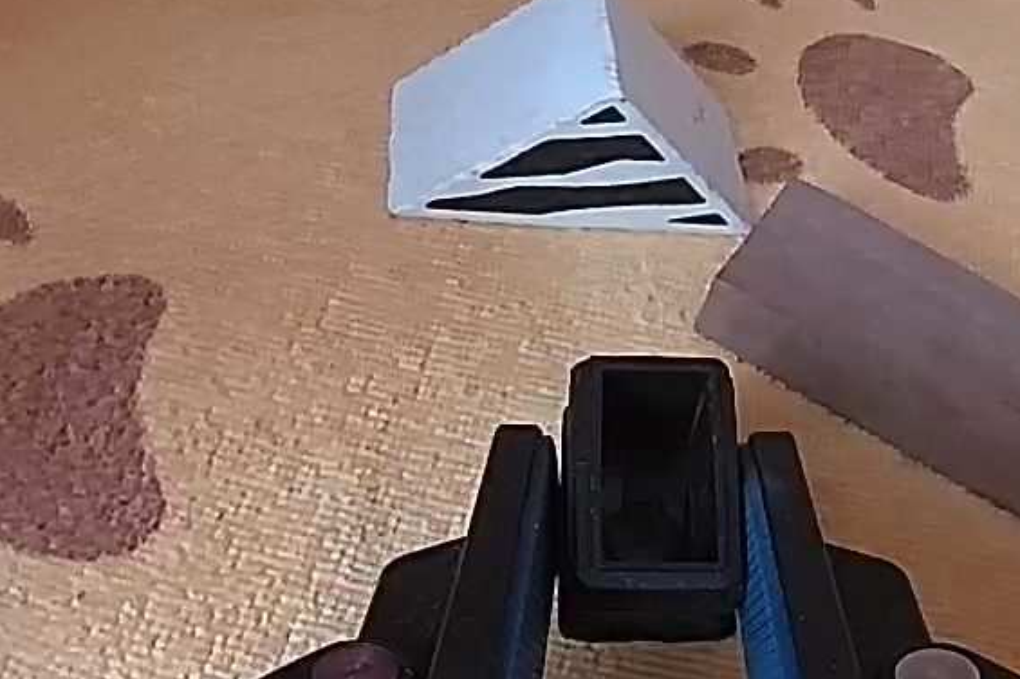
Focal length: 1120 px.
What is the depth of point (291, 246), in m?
0.158
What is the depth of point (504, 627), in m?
0.085
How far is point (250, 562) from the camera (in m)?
0.124
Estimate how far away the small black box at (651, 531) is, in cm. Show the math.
Physical span ≈ 3.1 cm
Edges: (648, 641), (656, 356)
Span in pixels = √((656 − 648)² + (641 − 356)²) = 285 px
Distance = focal length × physical span / span in pixels = 1120 × 3.1 / 285 = 12.2 cm
